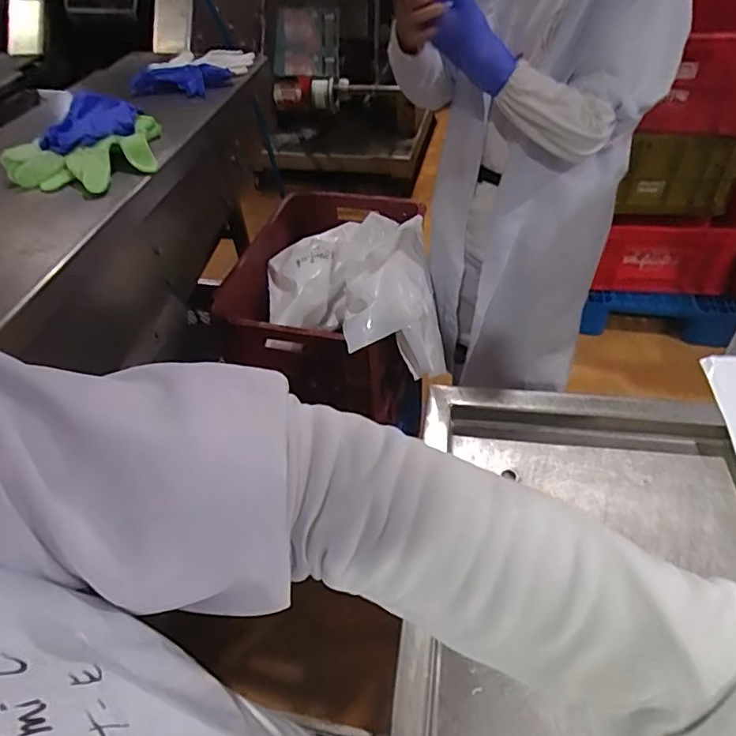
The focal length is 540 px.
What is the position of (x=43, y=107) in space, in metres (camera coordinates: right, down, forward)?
(-0.513, -0.411, 0.858)

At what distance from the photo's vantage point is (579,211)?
3.219 ft

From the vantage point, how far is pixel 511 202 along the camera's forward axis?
980 millimetres

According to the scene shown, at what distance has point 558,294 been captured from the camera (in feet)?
3.584

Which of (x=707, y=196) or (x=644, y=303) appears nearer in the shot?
(x=707, y=196)

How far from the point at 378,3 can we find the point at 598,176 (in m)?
1.755

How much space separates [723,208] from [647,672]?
188.9cm

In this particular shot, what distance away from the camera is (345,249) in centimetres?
120.7

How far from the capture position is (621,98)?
0.808 m

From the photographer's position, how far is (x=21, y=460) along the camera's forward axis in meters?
0.201

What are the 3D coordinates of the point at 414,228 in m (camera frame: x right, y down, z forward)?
(0.101, -0.304, 1.183)

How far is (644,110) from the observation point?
83.7 cm

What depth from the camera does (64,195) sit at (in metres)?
0.645

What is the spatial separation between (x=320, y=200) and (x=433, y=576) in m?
1.199

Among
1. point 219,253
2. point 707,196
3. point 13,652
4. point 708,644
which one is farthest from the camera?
point 707,196

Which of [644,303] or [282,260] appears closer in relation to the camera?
[282,260]

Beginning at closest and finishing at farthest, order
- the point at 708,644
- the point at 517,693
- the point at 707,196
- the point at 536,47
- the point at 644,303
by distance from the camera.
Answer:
the point at 708,644, the point at 517,693, the point at 536,47, the point at 707,196, the point at 644,303

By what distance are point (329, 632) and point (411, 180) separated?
2.188 m

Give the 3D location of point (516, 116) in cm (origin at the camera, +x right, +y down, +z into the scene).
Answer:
(22.7, -38.4, 83.0)

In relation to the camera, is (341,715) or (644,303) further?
(644,303)

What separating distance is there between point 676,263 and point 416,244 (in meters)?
1.130

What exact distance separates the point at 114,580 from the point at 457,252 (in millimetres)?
1020

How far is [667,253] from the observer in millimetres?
1806
